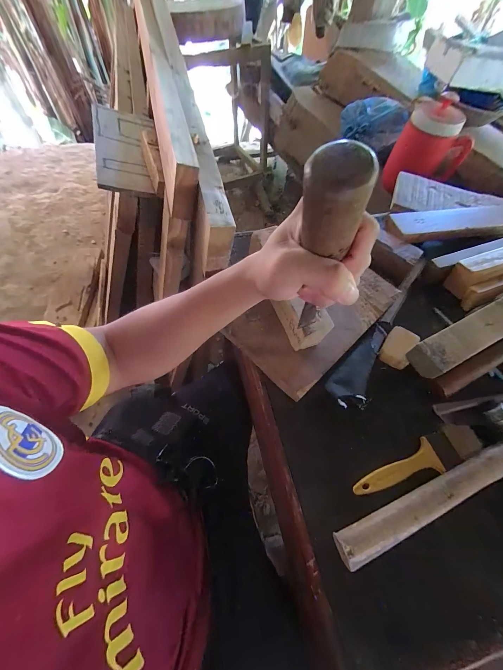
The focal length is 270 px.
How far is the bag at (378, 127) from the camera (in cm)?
94.2
